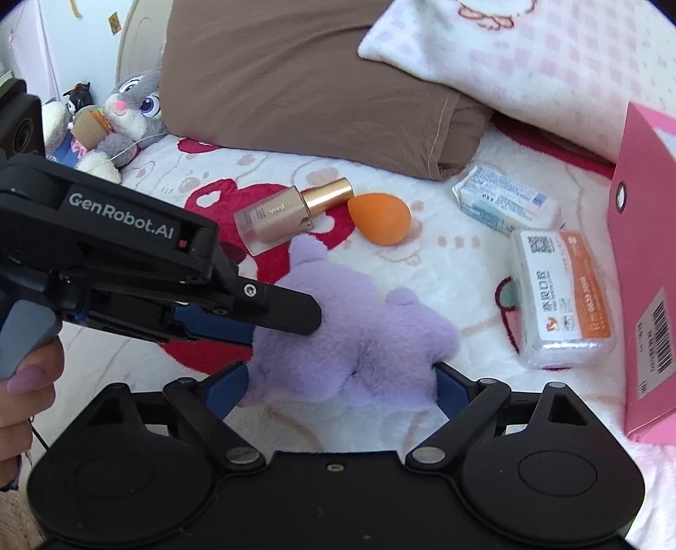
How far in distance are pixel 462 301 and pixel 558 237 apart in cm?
8.0

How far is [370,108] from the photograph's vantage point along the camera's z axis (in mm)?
274

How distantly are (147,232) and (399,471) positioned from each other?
0.266 ft

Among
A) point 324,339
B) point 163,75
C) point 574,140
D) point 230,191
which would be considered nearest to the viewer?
point 324,339

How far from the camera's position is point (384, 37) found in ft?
0.78

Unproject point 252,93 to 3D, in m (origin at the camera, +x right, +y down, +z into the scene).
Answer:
(-0.112, -0.266, 0.351)

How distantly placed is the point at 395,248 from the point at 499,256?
0.264 ft

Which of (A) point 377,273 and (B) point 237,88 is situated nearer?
(A) point 377,273

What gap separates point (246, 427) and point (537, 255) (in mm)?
207

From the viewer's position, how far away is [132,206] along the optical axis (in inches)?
2.69

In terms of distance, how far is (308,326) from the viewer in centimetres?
13.3

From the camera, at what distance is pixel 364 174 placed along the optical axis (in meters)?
0.30

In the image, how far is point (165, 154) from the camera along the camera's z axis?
0.52m

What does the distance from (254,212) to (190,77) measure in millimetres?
381

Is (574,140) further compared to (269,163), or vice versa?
(269,163)

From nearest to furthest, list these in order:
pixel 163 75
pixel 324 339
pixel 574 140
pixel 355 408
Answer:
pixel 324 339 → pixel 355 408 → pixel 574 140 → pixel 163 75

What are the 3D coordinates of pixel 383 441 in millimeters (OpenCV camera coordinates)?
(26, 80, 154)

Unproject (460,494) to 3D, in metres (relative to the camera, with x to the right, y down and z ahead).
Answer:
(0.023, 0.037, 0.046)

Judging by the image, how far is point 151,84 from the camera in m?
0.50

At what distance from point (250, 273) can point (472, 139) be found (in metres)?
0.25

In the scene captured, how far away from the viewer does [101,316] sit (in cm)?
11.7

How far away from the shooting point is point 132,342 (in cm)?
24.2

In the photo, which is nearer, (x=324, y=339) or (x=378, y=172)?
(x=324, y=339)
